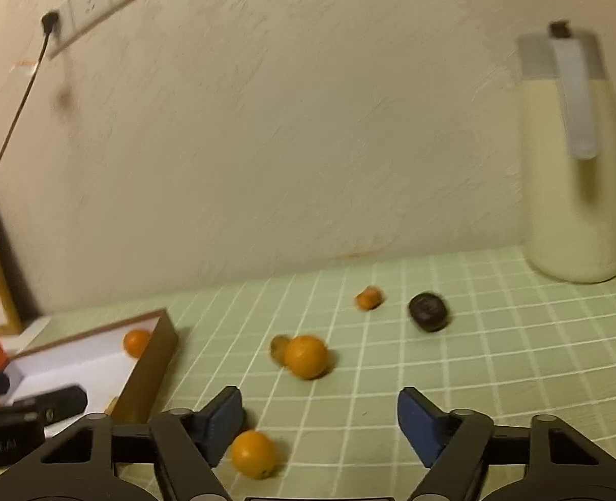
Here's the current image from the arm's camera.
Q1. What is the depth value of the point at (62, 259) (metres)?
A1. Its depth is about 0.677 m.

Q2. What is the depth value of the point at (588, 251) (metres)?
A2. Its depth is about 0.317 m.

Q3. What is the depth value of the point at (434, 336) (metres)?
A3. Its depth is about 0.336 m.

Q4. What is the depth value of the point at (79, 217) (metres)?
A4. Its depth is about 0.625 m.

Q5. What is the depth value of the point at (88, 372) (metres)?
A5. Its depth is about 0.436 m.

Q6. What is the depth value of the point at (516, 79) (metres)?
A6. Its depth is about 0.392 m.

